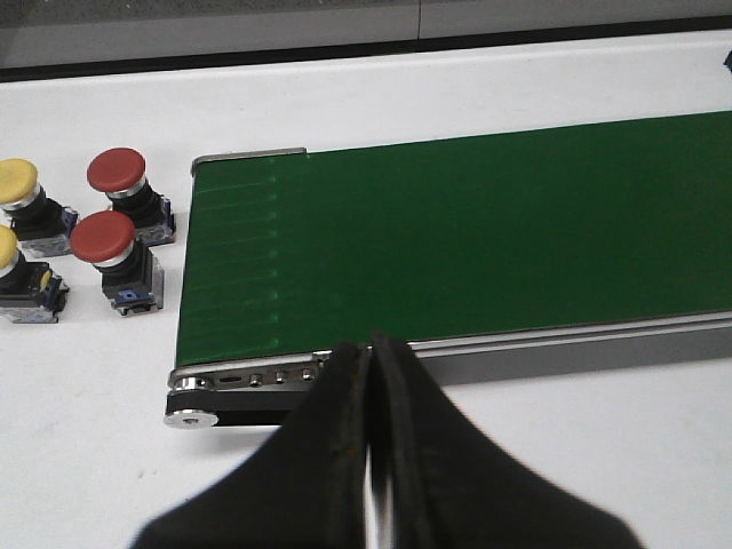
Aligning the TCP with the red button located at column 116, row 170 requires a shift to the left.
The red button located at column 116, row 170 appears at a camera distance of 0.378 m.
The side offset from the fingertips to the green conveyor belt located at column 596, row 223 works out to 0.145 m to the right.
